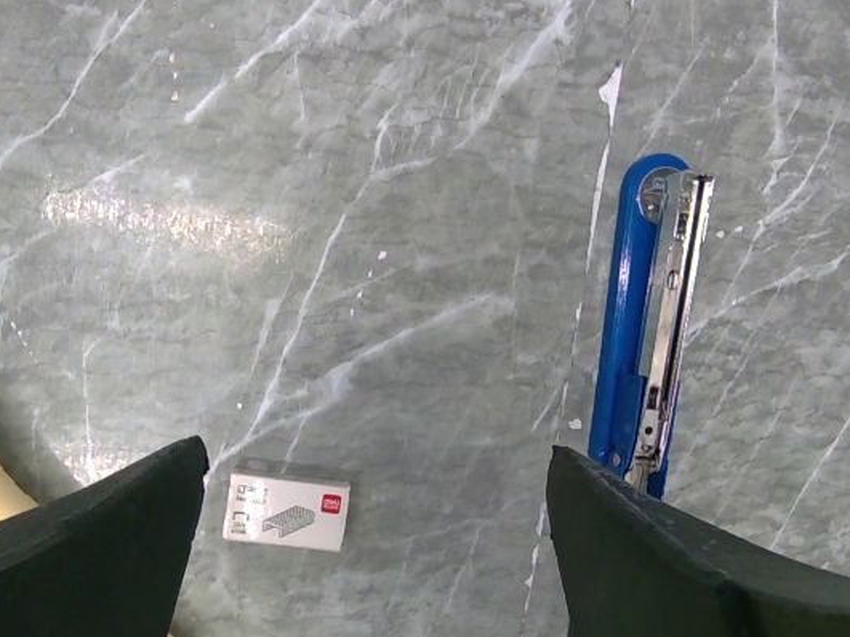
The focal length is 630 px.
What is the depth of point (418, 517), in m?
0.31
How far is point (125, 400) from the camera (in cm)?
28.0
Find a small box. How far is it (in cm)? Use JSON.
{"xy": [271, 511], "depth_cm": 28.1}
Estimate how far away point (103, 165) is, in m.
0.27
